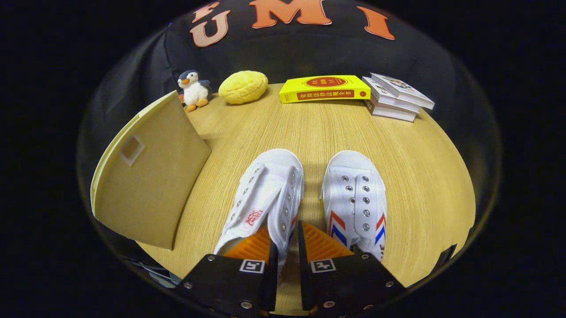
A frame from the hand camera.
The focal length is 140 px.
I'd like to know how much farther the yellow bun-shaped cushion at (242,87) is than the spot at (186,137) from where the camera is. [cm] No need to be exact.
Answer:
16 cm
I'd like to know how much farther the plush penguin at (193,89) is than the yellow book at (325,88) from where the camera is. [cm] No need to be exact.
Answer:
9 cm
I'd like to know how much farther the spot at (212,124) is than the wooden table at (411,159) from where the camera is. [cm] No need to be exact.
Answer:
16 cm
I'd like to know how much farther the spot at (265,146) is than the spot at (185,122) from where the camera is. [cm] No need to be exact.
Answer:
9 cm
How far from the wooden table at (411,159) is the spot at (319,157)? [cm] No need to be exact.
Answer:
21 cm
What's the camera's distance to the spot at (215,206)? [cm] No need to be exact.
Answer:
21 cm
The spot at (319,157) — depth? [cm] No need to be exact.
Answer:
25 cm
